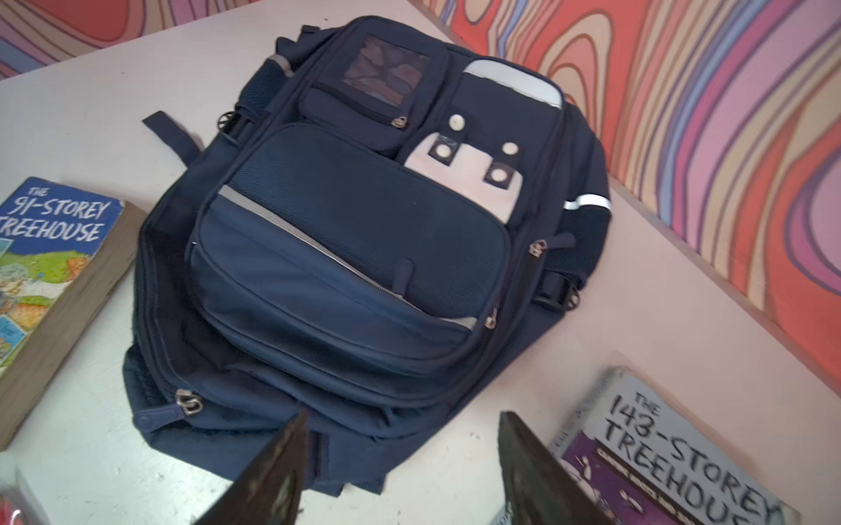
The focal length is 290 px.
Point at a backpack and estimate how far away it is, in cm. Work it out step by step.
Position in the image: (375, 237)
Edges: (139, 237), (588, 275)
Apparent size = √((588 - 139)² + (275 - 237)²) = 451 px
Actual size ≈ 39.8 cm
Distance from the camera = focal length × actual size / apparent size = 290 × 39.8 / 451 = 25.6 cm
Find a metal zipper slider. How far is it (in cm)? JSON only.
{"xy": [565, 239], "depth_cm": 29.5}
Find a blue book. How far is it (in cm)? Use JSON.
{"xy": [68, 230], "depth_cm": 25.4}
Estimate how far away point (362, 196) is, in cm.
27.2
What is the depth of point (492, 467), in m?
0.236
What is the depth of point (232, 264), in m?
0.242
